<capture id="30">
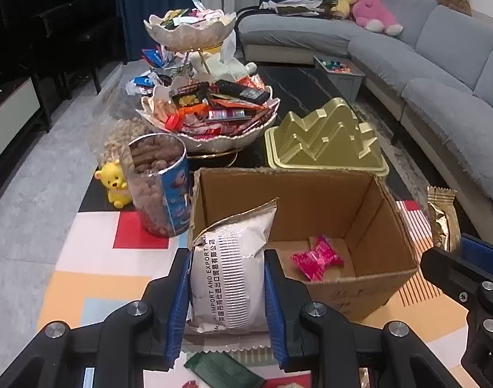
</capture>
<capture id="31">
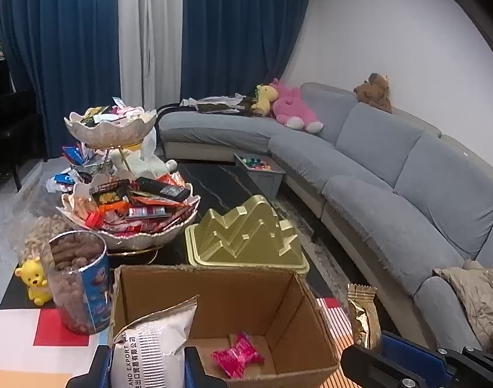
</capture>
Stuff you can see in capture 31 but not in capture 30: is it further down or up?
up
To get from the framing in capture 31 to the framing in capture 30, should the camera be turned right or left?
left
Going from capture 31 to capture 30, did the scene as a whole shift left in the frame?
no
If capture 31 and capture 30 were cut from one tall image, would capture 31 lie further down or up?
up
